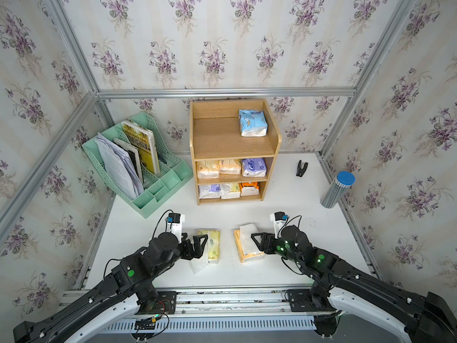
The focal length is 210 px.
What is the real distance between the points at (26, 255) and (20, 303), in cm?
13.3
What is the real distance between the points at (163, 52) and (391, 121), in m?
0.947
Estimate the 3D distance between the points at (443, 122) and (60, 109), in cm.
126.9
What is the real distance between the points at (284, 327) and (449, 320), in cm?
43.4
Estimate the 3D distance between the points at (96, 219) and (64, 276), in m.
0.270
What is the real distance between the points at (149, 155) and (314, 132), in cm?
89.8
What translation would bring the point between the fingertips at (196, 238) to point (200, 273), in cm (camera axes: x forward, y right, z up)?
7.0, 0.6, -15.8
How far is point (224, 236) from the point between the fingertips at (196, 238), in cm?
18.5
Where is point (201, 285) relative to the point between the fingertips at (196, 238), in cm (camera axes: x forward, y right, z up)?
4.7, 1.2, -19.3
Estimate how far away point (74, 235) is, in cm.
84.2
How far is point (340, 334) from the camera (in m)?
0.695
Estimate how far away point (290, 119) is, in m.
1.111
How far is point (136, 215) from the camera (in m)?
0.986
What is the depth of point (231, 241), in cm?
90.1
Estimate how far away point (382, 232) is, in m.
0.862
